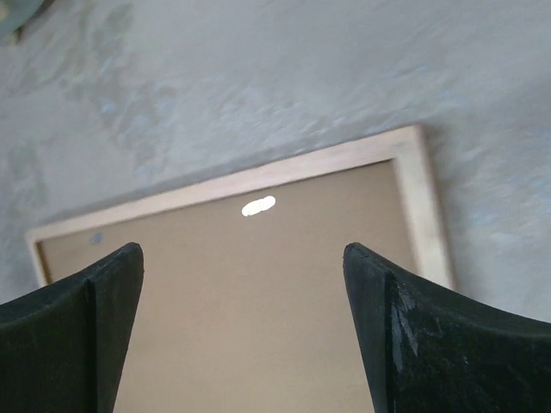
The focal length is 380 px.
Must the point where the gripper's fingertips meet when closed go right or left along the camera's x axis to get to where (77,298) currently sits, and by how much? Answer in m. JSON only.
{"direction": "left", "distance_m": 0.036}

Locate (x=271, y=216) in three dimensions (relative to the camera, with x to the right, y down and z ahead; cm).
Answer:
(-0.4, 0.7, 27.3)

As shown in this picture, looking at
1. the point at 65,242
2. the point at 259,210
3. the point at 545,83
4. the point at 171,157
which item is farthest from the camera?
the point at 65,242

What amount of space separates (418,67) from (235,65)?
0.401 feet

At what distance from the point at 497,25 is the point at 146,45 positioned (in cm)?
24.6

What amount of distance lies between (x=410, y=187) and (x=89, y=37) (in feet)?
1.014

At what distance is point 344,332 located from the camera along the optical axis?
26.1 centimetres

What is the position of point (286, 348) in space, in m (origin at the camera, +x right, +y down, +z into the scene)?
(0.008, 0.109, 0.287)

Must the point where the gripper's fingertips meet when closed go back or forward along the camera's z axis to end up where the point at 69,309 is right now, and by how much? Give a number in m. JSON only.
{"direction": "back", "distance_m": 0.066}

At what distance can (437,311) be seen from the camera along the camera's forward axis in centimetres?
8.2

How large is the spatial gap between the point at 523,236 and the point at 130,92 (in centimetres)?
30.5

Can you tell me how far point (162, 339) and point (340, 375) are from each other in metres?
0.179

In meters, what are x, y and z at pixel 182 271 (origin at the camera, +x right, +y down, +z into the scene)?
(-0.084, 0.058, 0.327)

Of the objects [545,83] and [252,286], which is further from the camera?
[252,286]

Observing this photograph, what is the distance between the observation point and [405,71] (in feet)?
0.708

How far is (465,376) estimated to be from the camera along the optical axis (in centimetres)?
6.9

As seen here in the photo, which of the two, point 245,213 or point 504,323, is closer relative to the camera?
point 504,323

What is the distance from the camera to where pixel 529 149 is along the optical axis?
0.195 m

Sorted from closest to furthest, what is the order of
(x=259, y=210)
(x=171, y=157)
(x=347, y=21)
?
(x=347, y=21) → (x=259, y=210) → (x=171, y=157)

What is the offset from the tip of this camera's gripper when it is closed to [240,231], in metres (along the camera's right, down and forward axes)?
(-0.014, 0.002, 0.140)

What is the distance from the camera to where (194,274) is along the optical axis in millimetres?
320

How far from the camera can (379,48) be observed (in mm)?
220

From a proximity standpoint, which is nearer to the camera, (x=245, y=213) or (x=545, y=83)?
(x=545, y=83)

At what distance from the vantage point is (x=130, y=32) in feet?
1.011

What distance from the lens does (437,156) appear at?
0.707ft

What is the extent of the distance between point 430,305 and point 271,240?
7.62 inches

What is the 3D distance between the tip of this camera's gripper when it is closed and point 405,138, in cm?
12.7
